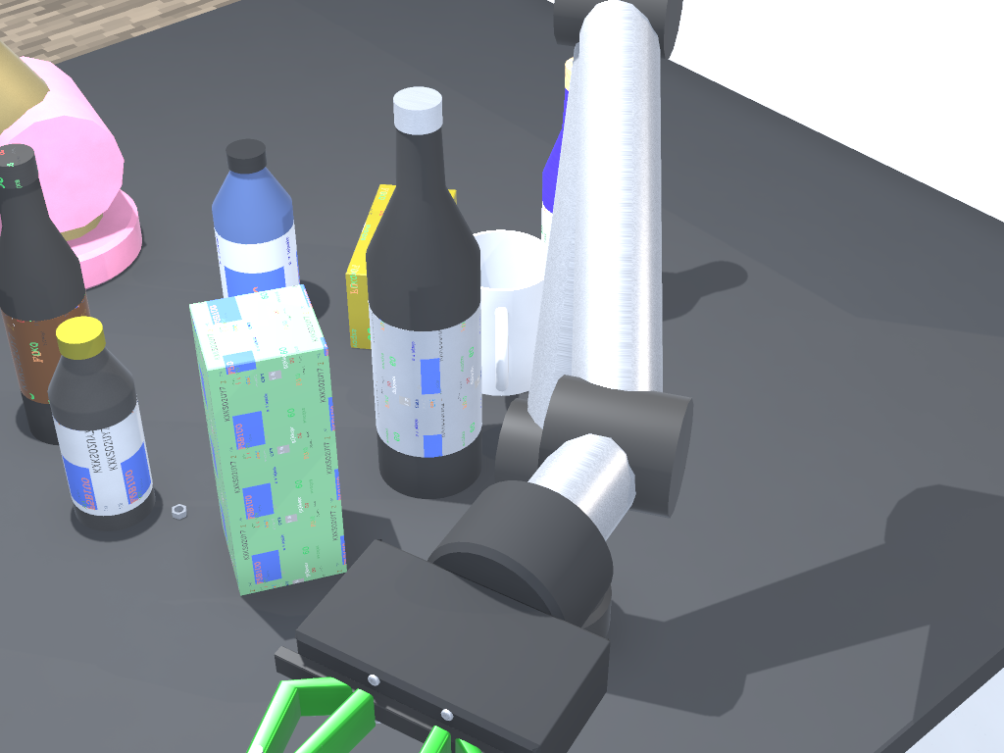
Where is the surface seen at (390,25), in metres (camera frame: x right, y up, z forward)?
(-0.121, 0.382, 1.717)

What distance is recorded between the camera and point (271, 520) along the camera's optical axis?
1.021 m

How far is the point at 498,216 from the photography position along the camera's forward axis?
1420 mm

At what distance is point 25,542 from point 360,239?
353mm

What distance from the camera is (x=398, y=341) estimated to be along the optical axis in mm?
1045

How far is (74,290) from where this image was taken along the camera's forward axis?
1108 millimetres

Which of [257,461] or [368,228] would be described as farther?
[368,228]

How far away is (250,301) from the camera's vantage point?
3.240 ft

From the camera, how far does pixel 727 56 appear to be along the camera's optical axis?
1.589 meters

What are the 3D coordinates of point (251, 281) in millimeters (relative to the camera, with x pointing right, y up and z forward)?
(-196, 74, 1231)

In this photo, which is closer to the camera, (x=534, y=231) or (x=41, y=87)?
(x=41, y=87)

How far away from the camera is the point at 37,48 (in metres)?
3.697

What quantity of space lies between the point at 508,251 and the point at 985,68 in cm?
46.3

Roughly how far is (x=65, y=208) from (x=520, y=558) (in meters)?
0.766

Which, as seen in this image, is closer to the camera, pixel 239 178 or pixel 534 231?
pixel 239 178

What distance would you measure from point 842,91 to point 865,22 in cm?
7.7

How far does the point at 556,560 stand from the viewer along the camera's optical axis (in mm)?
654
